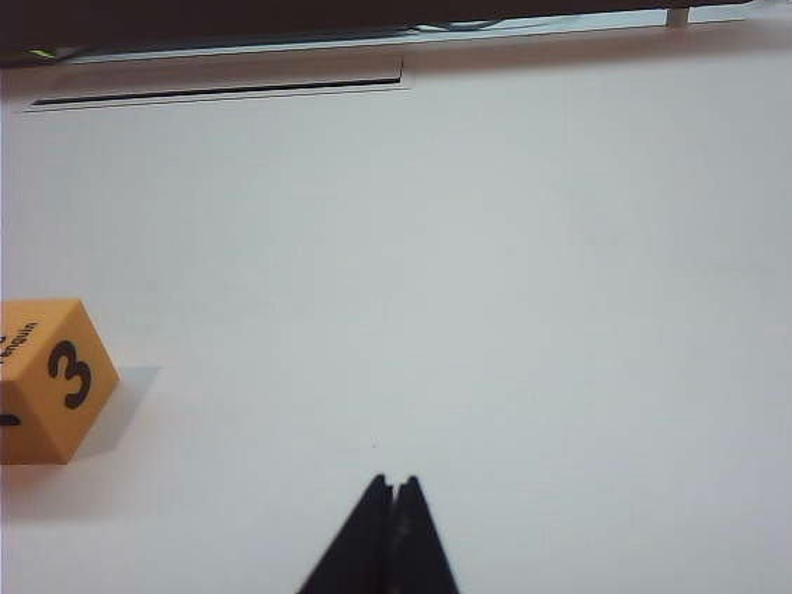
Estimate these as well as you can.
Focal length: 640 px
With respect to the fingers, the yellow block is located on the left.
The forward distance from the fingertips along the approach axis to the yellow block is 0.126 metres.
